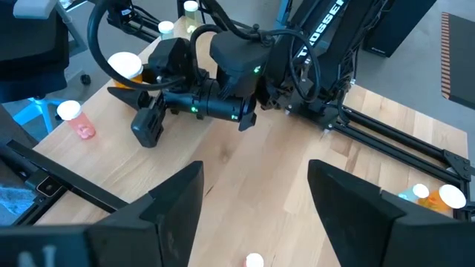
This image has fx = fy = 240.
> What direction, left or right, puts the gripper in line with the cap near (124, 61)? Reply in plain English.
For alignment with the cap near (124, 61), the direction of travel is left.
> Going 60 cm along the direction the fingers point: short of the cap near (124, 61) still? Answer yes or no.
no
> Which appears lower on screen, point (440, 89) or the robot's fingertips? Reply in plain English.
The robot's fingertips are lower in the camera image.
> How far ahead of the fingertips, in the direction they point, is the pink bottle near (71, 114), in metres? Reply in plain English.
The forward distance from the fingertips along the gripper's axis to the pink bottle near (71, 114) is 0.203 m.
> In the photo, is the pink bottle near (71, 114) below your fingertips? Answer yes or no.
No.
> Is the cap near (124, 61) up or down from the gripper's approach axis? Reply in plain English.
To aim directly at the cap near (124, 61), the end effector must shift, in its own frame, up.
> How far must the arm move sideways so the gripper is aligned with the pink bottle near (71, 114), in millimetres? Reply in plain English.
The side-to-side move that centers the gripper on the pink bottle near (71, 114) is 225 mm left.
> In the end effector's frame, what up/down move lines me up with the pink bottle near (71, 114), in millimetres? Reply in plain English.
The up/down offset of the pink bottle near (71, 114) from the tool axis, in the gripper's own frame, is 32 mm down.
